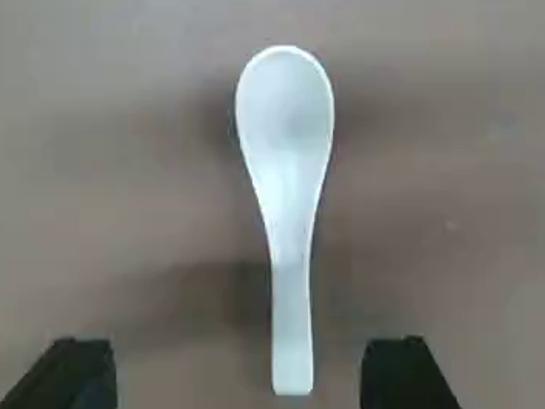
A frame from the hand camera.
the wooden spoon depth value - No wooden spoon visible
table position in the image - (16, 177)
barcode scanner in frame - No
